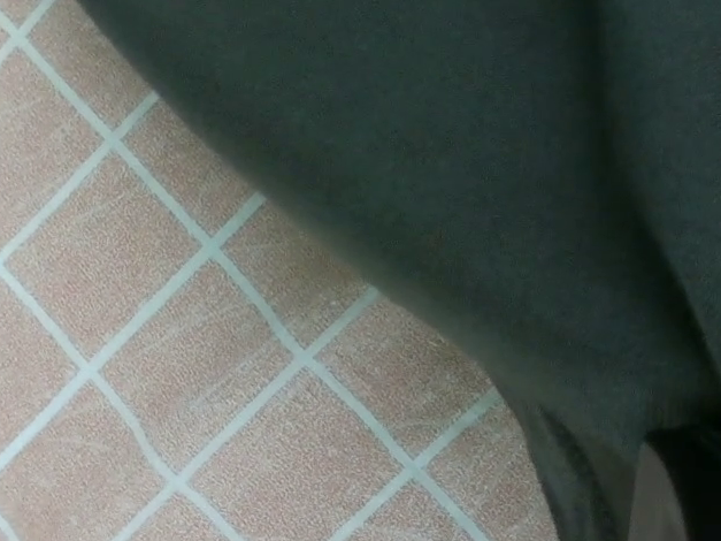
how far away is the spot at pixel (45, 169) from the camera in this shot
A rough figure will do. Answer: 28 centimeters
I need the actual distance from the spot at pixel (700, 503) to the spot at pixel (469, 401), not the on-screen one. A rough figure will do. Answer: 16 centimeters
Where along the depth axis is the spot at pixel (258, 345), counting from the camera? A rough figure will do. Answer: 27 centimeters
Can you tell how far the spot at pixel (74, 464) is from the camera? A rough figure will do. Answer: 28 centimeters
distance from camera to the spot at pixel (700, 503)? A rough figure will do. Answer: 10 centimeters
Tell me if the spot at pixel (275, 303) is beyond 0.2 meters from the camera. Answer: yes
